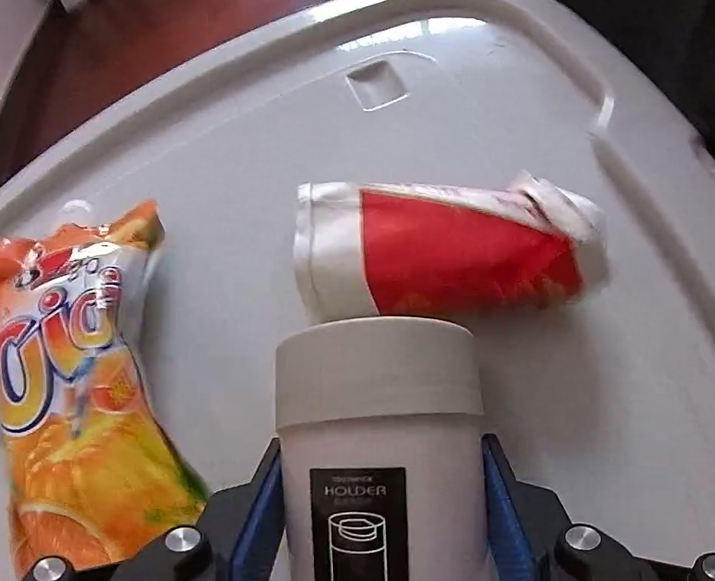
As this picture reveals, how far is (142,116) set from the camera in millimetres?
213

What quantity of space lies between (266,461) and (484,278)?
0.224ft

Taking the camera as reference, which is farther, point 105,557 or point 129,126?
point 129,126

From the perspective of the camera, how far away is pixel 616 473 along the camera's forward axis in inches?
4.30

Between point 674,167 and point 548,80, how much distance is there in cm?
6.5

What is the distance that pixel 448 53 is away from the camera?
189 millimetres

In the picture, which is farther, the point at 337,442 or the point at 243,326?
the point at 243,326

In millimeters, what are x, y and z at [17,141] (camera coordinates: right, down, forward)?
(-878, -405, 938)

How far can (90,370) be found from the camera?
113mm

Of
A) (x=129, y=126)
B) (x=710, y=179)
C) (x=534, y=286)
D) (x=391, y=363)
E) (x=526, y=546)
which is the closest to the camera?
(x=526, y=546)

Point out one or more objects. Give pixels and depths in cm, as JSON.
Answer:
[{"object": "orange juice pouch", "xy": [74, 380], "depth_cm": 11.1}, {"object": "white toothpick holder jar", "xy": [385, 494], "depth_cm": 8.3}, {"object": "white table", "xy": [687, 417], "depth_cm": 11.0}]

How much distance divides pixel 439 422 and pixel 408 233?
4.8 cm

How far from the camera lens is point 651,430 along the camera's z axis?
4.39 inches

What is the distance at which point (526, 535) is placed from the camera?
7.2 cm

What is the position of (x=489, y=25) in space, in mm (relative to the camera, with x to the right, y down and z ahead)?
(61, -129, 194)

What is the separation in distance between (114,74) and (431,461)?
1.232 metres

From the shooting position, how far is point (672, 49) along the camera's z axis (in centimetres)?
16.1

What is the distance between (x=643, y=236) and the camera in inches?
5.40
